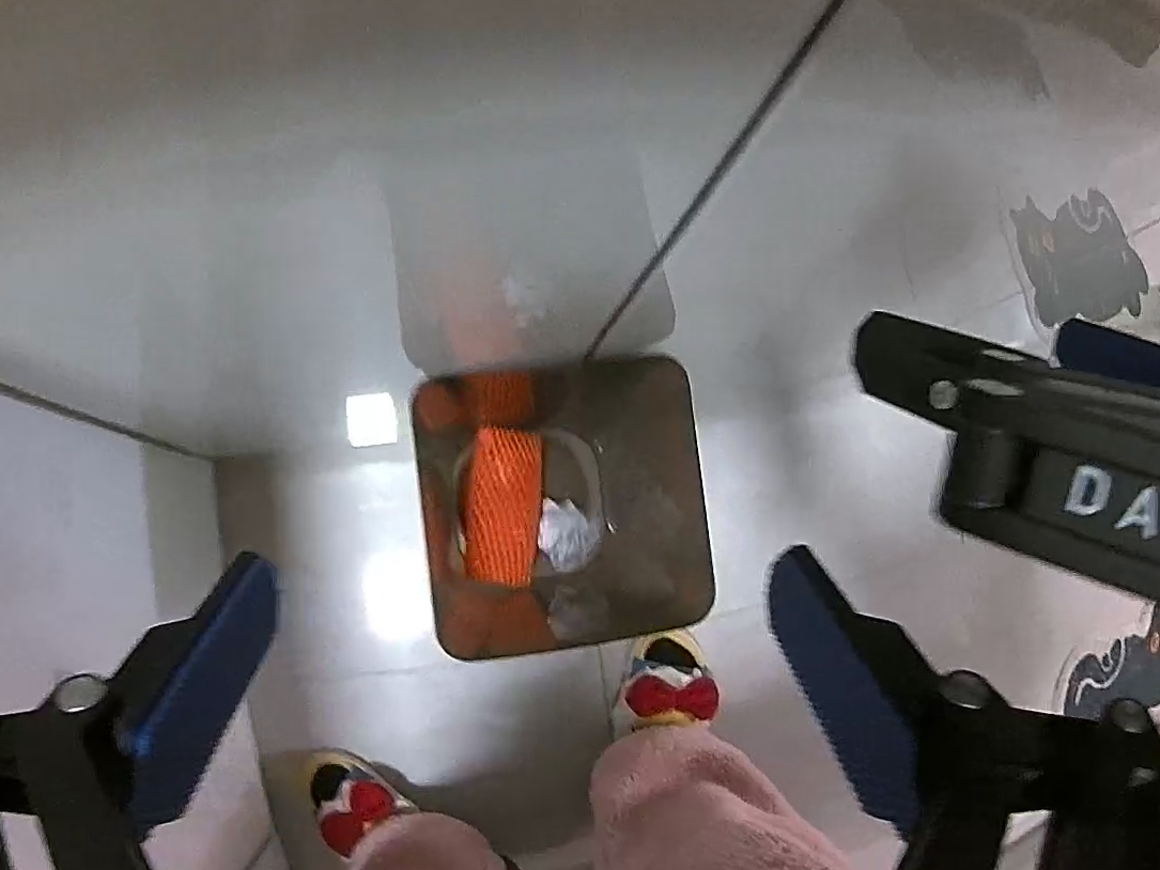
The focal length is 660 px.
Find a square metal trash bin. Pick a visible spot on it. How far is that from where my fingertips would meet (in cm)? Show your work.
Where the fingertips would meet: pixel (523, 549), depth ≈ 13.1 cm
Square metal trash bin: pixel (661, 502), depth ≈ 44.3 cm
Forward = object depth - fingertip depth = 44.3 - 13.1 = 31.2 cm
Right of the fingertips ≈ 9.5 cm
Down from the fingertips ≈ 5.2 cm
Distance = sqrt(forward^2 + right^2 + down^2) = sqrt(31.2^2 + 9.5^2 + 5.2^2) = 33.0 cm
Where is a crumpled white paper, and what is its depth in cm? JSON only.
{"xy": [567, 531], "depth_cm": 43.6}
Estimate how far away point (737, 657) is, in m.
0.752
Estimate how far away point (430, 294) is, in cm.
29.6
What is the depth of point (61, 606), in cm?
33.2
